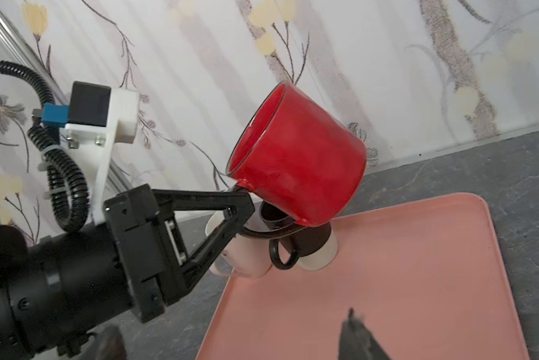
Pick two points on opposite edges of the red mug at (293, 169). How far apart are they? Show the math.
Actual size ≈ 7.7 cm
Opposite edges: (272, 204), (329, 114)
Size in pixels = √((329 - 272)² + (204 - 114)²) = 107 px
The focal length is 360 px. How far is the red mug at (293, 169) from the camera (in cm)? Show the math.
Distance = focal length × actual size / size in pixels = 360 × 7.7 / 107 = 25.9 cm
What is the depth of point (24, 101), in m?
0.869
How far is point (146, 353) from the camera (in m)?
0.595
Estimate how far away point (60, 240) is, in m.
0.216
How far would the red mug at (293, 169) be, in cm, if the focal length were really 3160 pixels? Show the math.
Distance = focal length × actual size / size in pixels = 3160 × 7.7 / 107 = 227.4 cm
